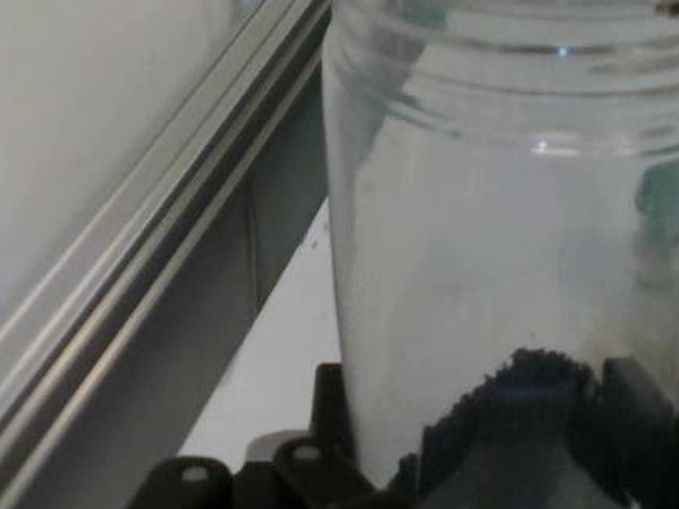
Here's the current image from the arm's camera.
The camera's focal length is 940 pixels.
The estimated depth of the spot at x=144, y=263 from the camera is 62.5 cm.
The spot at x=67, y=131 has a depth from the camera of 65.3 cm.
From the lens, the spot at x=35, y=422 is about 54.6 cm away.
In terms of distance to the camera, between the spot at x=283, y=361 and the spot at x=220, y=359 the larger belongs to the spot at x=220, y=359.
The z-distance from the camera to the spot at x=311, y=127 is 93.2 cm.
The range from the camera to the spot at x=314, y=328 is 49.9 cm.
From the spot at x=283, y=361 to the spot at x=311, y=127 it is 48.0 cm.
